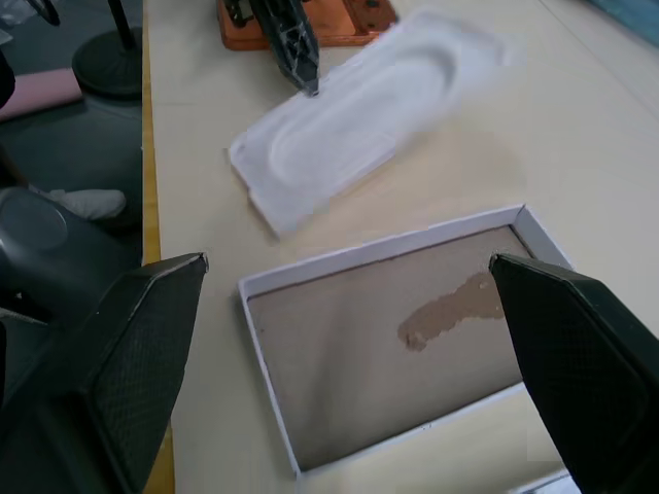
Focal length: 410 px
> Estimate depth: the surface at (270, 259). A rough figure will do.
23 cm
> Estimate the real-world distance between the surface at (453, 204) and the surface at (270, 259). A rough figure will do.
12 cm
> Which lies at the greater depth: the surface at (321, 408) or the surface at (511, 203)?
the surface at (511, 203)
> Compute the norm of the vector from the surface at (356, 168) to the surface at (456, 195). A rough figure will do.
7 cm
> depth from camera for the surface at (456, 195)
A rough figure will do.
26 cm
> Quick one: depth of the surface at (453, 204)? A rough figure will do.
26 cm
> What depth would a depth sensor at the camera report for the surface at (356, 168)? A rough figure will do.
27 cm
